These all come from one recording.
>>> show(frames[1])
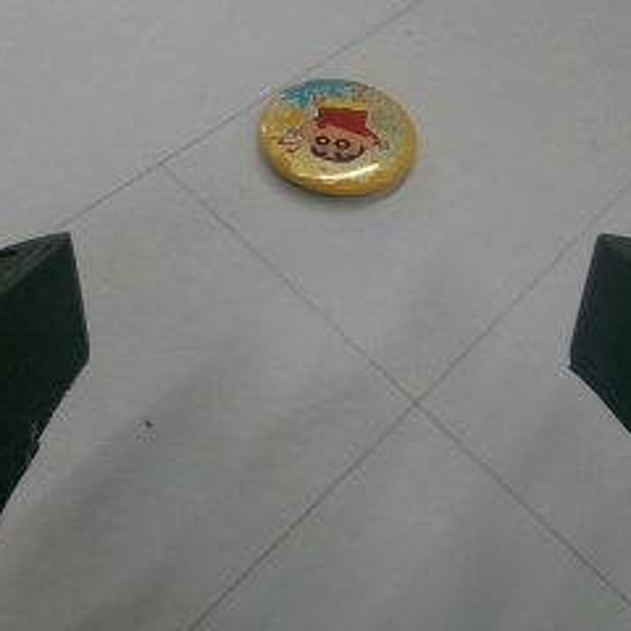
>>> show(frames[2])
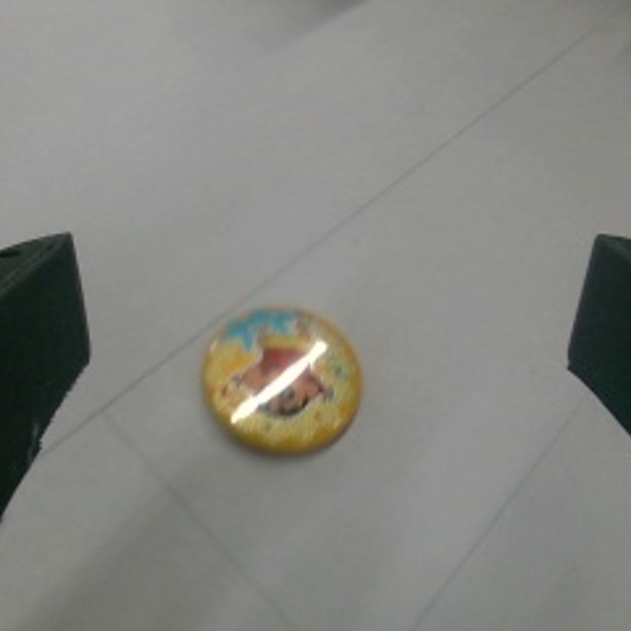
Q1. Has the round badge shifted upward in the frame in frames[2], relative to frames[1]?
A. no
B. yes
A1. A

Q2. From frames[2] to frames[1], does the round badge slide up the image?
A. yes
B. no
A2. A

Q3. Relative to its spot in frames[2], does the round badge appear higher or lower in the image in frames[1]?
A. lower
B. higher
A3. B

